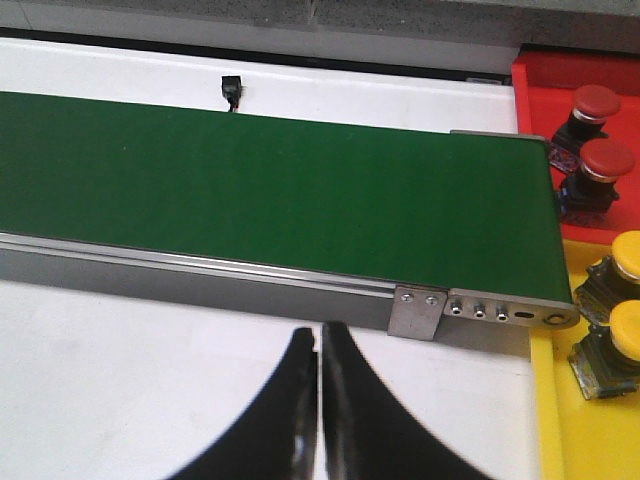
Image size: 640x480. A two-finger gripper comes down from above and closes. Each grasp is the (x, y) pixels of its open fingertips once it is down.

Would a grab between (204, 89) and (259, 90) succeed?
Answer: Yes

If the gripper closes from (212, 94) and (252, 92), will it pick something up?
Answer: Yes

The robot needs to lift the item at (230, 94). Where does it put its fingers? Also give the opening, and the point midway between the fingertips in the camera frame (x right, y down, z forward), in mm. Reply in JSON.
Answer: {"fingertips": [[214, 94], [250, 92]], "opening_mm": 40, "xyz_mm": [-93, -148, 544]}

